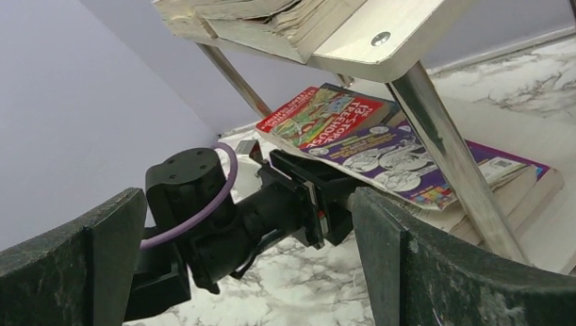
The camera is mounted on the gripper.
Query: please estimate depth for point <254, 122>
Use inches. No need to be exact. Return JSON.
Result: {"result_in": 43}
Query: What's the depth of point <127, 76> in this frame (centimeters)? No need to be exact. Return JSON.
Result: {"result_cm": 99}
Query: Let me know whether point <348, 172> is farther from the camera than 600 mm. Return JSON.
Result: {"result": false}
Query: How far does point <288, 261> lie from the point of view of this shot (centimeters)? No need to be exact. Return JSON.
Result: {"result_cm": 67}
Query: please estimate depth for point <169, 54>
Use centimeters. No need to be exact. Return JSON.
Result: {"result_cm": 99}
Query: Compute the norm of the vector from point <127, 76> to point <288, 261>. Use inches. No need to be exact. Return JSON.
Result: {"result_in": 25}
